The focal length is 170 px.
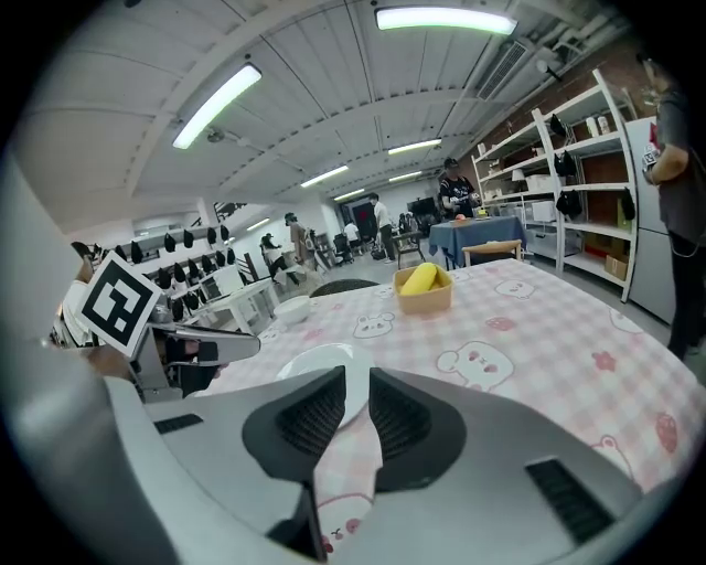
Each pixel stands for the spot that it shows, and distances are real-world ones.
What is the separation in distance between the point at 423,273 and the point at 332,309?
0.25 m

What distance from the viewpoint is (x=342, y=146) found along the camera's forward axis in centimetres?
314.1

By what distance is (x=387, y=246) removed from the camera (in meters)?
4.11

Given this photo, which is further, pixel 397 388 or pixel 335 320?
pixel 335 320

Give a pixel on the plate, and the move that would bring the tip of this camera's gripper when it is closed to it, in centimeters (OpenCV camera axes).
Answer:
(319,361), offset (-5.5, 6.9, 14.8)

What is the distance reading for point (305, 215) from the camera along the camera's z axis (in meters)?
5.17

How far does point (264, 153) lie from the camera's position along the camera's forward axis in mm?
2411

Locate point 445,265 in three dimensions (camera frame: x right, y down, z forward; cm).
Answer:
(117.4, -27.9, 208.7)

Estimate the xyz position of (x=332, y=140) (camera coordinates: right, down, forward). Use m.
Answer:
(-0.523, -3.040, 2.821)

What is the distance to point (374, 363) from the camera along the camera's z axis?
221 millimetres

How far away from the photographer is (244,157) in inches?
89.66

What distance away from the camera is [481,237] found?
1110 millimetres

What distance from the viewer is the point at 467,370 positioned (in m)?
0.16

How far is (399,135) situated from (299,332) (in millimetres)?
4784

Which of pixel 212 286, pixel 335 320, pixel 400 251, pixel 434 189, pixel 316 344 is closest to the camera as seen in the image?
pixel 316 344

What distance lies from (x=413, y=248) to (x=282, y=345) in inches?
139.37

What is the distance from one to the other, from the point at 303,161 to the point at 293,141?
2.956 ft

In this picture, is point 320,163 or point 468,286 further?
point 320,163
